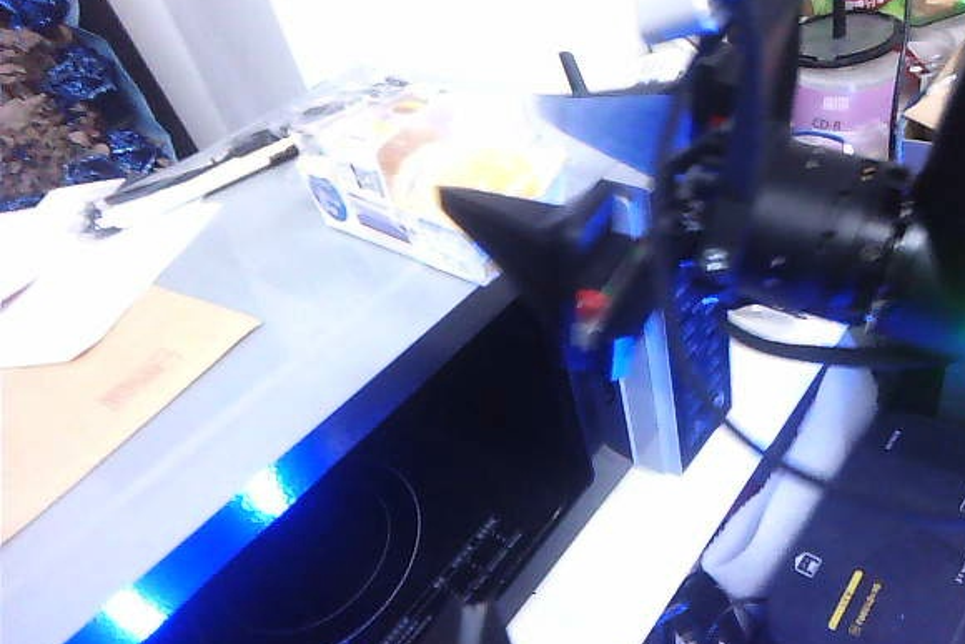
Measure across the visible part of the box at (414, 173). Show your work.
Physical size ≈ 8.2 cm
Opposite edges: (386, 246), (449, 88)
Size in pixels = √((449 − 386)² + (246 − 88)²) = 170 px
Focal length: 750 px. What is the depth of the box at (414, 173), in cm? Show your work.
Distance = focal length × physical size / size in pixels = 750 × 8.2 / 170 = 36.2 cm
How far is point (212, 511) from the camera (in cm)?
28.0
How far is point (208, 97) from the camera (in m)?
0.818
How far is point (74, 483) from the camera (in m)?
0.297
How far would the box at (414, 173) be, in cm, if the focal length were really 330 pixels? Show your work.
Distance = focal length × physical size / size in pixels = 330 × 8.2 / 170 = 15.9 cm
